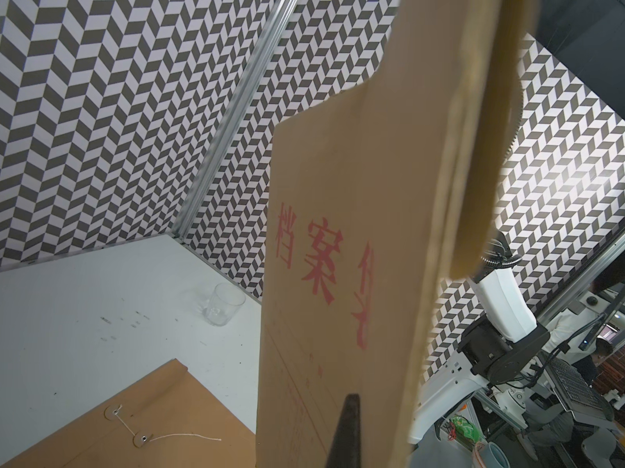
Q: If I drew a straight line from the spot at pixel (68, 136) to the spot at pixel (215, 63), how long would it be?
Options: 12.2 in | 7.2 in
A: 12.2 in
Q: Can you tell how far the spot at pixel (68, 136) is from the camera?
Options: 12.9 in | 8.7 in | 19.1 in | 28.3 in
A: 19.1 in
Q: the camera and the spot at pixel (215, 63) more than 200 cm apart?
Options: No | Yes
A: No
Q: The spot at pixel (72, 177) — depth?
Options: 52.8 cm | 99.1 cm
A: 52.8 cm
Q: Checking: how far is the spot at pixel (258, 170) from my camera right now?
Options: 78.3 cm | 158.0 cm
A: 78.3 cm
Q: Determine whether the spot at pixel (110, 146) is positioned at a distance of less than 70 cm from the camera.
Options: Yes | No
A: Yes
